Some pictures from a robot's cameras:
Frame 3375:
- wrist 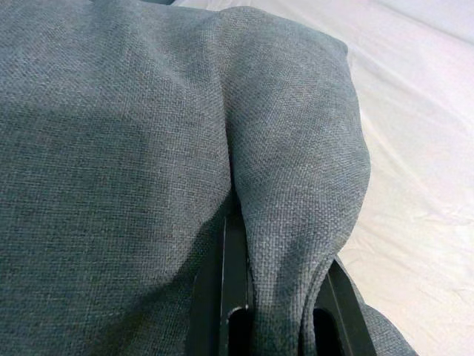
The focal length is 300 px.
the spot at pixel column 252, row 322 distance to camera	6.5 cm
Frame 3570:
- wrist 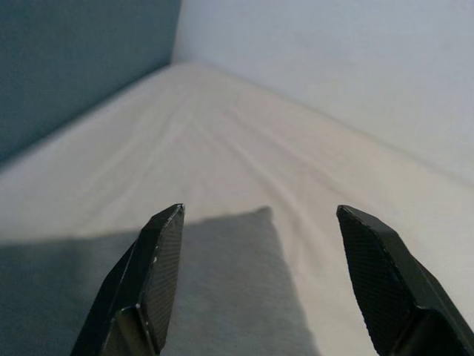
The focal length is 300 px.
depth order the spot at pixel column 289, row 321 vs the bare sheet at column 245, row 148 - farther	the bare sheet at column 245, row 148
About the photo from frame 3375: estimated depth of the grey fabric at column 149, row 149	9.2 cm
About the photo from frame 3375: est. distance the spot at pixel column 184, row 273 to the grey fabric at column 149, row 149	3.8 cm
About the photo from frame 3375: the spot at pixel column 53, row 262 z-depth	7.8 cm
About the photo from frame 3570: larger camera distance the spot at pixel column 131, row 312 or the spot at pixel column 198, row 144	the spot at pixel column 198, row 144
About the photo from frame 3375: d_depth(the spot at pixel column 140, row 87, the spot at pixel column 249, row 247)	2.4 cm
